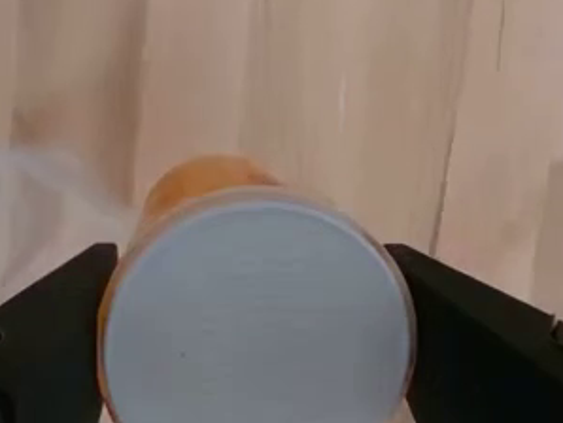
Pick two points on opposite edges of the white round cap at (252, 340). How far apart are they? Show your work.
Actual size ≈ 4.4 cm
Endpoints: (102, 340), (412, 340)
Size in the image = 412 − 102 = 310 px
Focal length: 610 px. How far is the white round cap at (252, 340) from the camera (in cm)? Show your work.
Depth = focal length × actual size ÷ size in the image = 610 × 4.4 ÷ 310 = 8.7 cm
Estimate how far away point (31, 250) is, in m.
0.255
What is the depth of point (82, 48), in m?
0.243
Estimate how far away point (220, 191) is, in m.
0.087
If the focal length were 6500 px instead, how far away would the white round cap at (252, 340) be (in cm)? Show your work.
Depth = focal length × actual size ÷ size in the image = 6500 × 4.4 ÷ 310 = 92.3 cm
